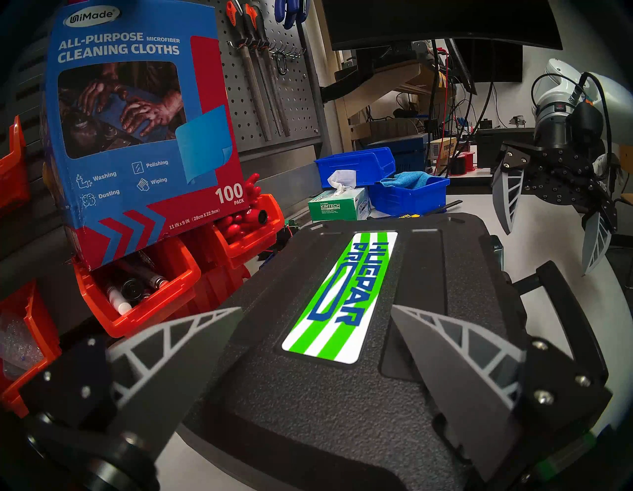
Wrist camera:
The z-distance from the camera to the sticker at (342, 294) is 153 mm.
The depth at pixel (347, 47) is 436 mm.
The depth of pixel (376, 110) is 1213 mm.
The camera is separated from pixel (486, 151) by 747 mm.
Pixel (508, 298) lies at roughly 117 mm from the camera.
In this image, the depth of pixel (448, 102) is roughly 1459 mm.
